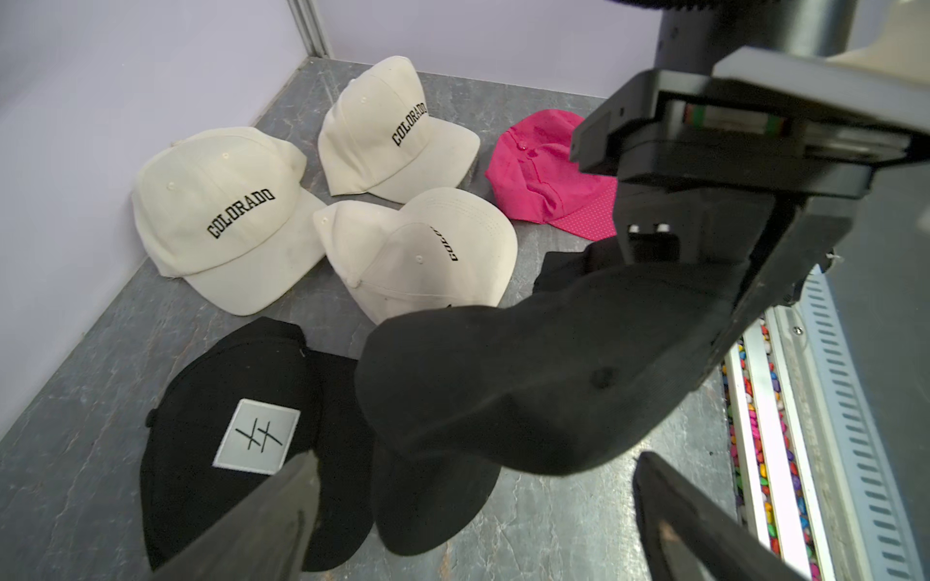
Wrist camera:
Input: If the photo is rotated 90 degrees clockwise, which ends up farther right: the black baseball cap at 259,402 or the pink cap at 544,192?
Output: The pink cap.
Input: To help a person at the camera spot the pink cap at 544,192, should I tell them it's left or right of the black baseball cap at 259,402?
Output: Right.
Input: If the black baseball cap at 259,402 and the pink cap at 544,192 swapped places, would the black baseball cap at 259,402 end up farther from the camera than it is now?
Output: Yes.
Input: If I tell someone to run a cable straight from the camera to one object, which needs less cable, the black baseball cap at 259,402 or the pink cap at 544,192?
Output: The black baseball cap.
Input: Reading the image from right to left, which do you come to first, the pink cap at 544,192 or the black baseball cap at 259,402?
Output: The pink cap.
